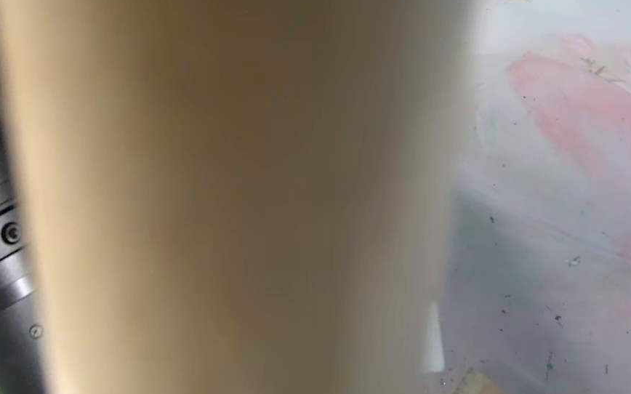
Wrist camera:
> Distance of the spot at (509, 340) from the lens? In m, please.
Its depth is about 0.309 m.
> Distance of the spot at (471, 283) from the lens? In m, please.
Its depth is about 0.325 m.
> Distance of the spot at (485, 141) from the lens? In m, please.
Its depth is about 0.372 m.
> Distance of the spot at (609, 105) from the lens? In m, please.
Its depth is about 0.383 m.
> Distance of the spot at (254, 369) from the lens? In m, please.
Its depth is about 0.077 m.
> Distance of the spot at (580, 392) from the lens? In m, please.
Its depth is about 0.297 m.
